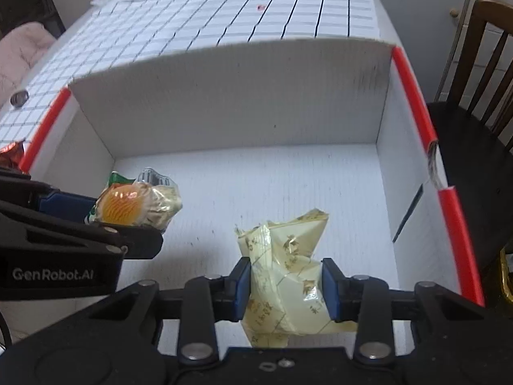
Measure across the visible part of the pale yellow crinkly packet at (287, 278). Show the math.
Physical span ≈ 5.2 cm
Edge pixels: (273, 222), (301, 335)
Span in pixels = √((301 - 273)² + (335 - 222)²) = 116 px
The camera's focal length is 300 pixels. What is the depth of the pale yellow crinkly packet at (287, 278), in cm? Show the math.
Distance = focal length × physical span / span in pixels = 300 × 5.2 / 116 = 13.4 cm
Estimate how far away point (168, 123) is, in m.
0.25
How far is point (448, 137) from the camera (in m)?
0.67
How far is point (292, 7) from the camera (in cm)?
45.0
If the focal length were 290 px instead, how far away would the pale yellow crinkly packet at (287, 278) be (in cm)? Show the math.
Distance = focal length × physical span / span in pixels = 290 × 5.2 / 116 = 13.0 cm
